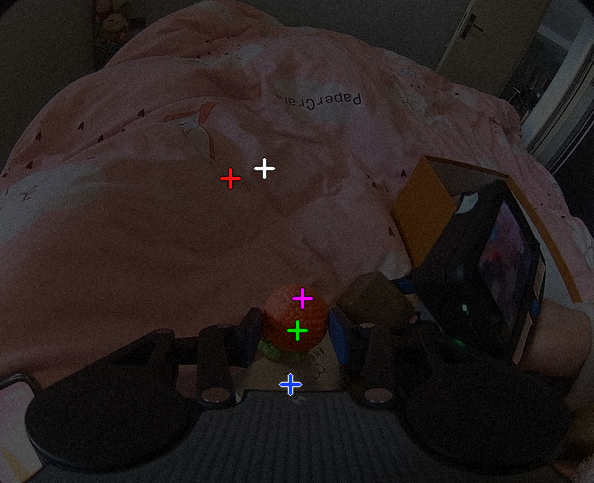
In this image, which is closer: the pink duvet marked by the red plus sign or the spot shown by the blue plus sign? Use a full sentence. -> Between the pink duvet marked by the red plus sign and the spot shown by the blue plus sign, the lens is nearest to the spot shown by the blue plus sign.
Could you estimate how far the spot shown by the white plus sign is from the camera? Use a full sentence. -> From the viewpoint of this photo, the spot shown by the white plus sign is 326 mm away.
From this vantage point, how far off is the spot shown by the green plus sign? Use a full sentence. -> The distance between the lens and the spot shown by the green plus sign is 138 mm.
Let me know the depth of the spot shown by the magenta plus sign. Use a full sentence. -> Measured from the camera, the spot shown by the magenta plus sign is 146 mm away.
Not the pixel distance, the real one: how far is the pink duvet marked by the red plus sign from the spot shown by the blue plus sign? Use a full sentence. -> The distance of the pink duvet marked by the red plus sign from the spot shown by the blue plus sign is about 235 mm.
